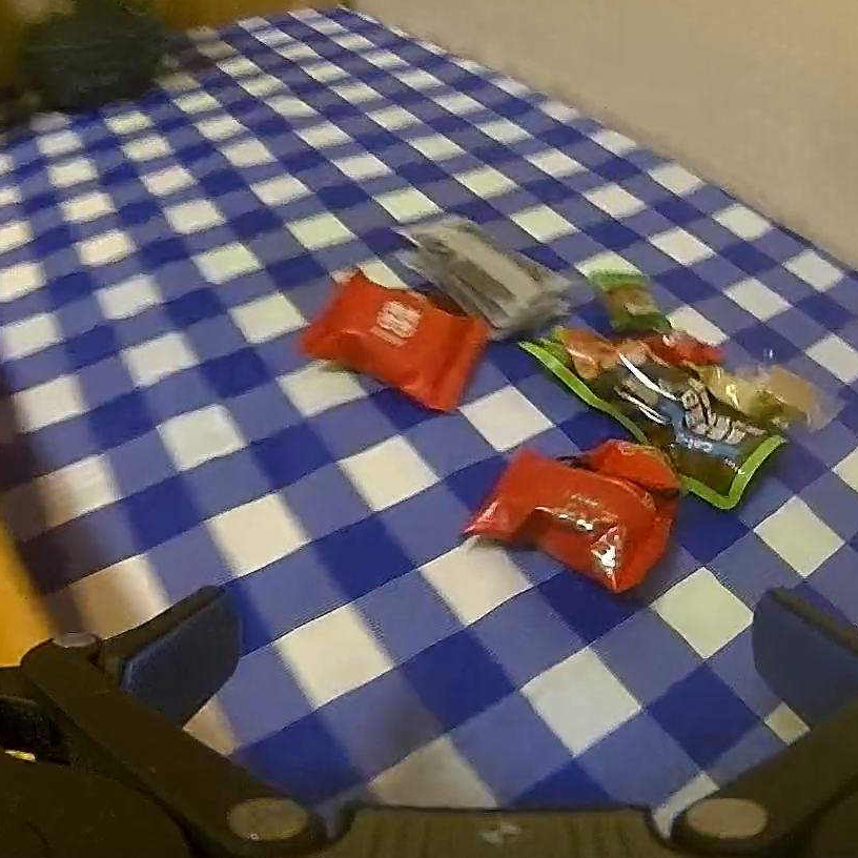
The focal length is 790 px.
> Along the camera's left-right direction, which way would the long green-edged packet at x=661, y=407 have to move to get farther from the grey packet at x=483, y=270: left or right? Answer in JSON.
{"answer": "right"}
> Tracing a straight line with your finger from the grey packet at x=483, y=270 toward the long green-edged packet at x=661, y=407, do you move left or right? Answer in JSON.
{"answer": "right"}
